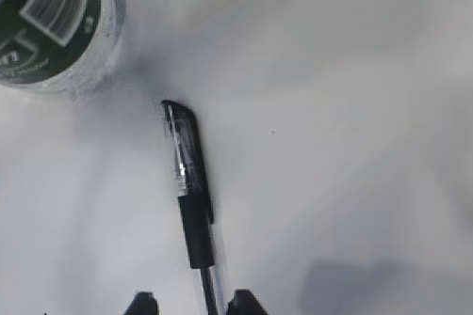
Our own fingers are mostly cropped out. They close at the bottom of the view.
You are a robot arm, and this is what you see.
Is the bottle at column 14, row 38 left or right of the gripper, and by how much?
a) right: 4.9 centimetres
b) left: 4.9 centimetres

b

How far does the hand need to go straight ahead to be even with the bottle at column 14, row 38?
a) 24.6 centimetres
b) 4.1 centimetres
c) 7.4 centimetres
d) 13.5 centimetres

b

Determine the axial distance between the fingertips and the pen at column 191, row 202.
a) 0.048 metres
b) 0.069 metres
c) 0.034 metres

b

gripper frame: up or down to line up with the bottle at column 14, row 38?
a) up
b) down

a

